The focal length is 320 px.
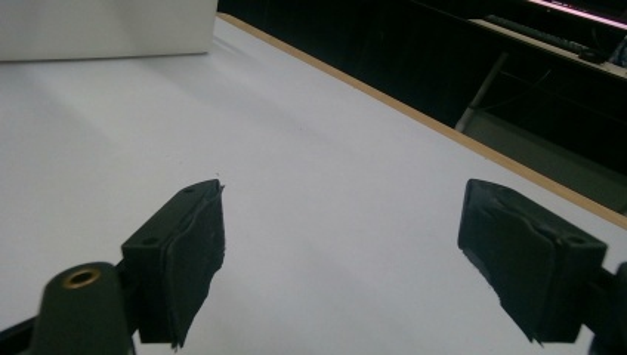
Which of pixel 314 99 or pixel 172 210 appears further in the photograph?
pixel 314 99

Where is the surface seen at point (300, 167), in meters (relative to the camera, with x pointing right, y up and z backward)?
(-0.010, 0.008, -0.275)

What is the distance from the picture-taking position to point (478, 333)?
0.621 feet

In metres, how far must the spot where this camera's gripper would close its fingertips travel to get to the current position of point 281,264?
0.095

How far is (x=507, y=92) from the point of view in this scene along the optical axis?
1.574 metres

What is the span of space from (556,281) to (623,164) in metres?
2.027

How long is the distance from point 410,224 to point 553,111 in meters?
1.738

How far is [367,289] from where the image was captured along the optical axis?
0.194 metres

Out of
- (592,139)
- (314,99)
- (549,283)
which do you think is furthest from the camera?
(592,139)

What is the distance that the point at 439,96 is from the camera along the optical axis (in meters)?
1.789

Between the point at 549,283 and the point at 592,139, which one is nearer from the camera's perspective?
the point at 549,283

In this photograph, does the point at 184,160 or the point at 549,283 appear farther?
the point at 184,160

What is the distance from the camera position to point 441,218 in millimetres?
271

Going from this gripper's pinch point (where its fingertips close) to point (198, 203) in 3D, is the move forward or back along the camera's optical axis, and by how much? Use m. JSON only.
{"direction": "back", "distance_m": 0.030}

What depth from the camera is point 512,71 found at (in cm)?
150.9

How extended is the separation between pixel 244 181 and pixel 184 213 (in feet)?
0.550

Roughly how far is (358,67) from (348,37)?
0.145m

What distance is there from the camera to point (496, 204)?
0.080 m

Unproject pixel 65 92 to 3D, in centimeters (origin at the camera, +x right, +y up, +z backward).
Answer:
(-20.8, 7.1, -26.8)

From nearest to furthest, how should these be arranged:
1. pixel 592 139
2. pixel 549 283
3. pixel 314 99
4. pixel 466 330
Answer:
pixel 549 283
pixel 466 330
pixel 314 99
pixel 592 139

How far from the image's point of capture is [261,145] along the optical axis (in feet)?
0.934

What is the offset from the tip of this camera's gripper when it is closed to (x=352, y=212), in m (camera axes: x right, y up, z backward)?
(0.022, -0.020, -0.134)

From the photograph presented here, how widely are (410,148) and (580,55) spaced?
112.5cm

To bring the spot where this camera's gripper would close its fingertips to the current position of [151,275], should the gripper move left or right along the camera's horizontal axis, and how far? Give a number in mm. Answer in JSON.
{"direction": "left", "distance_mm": 41}

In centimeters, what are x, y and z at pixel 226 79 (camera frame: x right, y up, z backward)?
(-10.0, 11.5, -37.6)

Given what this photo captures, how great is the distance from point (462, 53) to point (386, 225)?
1674 mm

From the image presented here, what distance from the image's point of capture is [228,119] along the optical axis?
30.6 centimetres
